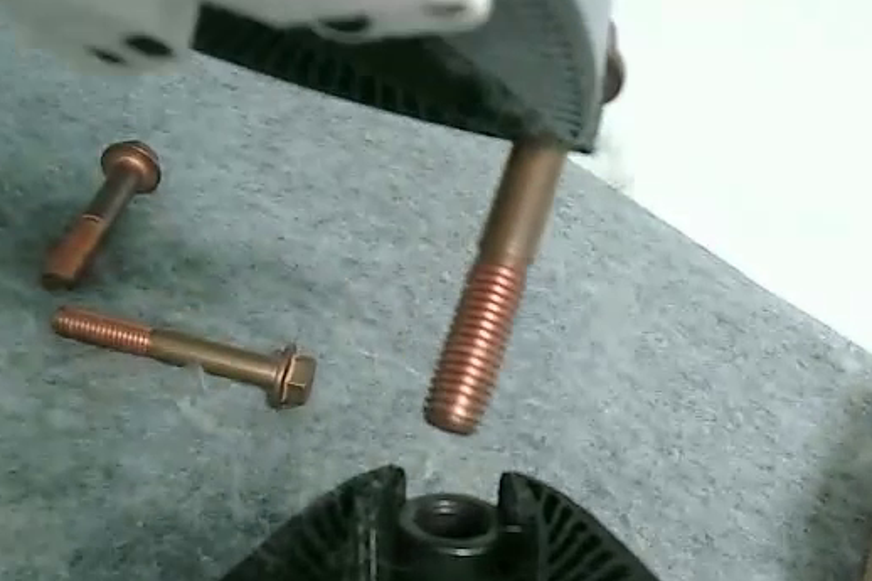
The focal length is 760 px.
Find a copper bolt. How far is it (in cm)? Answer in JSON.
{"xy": [283, 374], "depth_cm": 22.5}
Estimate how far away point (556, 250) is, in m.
0.369
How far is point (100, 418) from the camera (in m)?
0.205
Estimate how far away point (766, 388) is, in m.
0.344
